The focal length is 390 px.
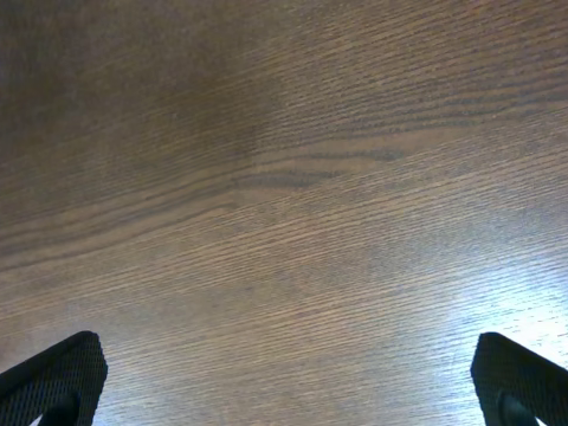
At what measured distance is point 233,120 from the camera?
225 millimetres

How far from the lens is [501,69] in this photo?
0.20 meters

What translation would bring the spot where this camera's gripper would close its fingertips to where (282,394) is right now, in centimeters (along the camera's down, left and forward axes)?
(7.9, 0.1, 14.4)

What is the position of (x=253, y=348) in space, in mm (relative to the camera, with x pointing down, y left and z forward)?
(84, 19, 238)

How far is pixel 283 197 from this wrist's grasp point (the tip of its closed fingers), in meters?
0.14

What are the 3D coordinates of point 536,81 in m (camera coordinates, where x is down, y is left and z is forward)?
(-0.070, -0.135, 0.202)

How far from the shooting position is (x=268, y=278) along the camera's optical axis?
0.762 ft

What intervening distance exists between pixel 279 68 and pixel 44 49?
0.486 ft

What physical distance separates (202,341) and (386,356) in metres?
0.11

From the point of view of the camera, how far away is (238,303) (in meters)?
0.24

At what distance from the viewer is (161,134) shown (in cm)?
23.2

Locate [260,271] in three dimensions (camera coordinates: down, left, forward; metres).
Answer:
(0.035, 0.014, 0.232)

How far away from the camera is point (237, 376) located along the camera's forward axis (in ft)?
0.79

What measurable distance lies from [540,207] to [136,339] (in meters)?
0.25

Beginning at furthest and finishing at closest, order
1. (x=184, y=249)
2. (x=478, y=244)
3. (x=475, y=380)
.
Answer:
1. (x=184, y=249)
2. (x=478, y=244)
3. (x=475, y=380)

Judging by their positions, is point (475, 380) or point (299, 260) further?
point (299, 260)

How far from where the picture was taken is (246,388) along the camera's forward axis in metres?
0.24

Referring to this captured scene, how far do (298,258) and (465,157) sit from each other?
0.11 metres

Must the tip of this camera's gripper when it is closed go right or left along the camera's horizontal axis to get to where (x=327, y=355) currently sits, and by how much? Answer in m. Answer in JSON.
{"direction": "right", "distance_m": 0.026}

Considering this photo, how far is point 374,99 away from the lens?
0.21 m

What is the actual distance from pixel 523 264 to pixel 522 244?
1.1 centimetres

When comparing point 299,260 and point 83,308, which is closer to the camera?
point 299,260

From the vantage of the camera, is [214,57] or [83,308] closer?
[214,57]

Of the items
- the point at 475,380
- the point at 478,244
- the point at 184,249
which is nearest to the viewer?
the point at 475,380

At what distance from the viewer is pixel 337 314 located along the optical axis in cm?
22.9

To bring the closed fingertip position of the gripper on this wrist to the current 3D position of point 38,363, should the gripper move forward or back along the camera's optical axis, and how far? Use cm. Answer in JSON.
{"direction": "back", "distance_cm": 2.1}

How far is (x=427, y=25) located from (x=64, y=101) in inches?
8.63
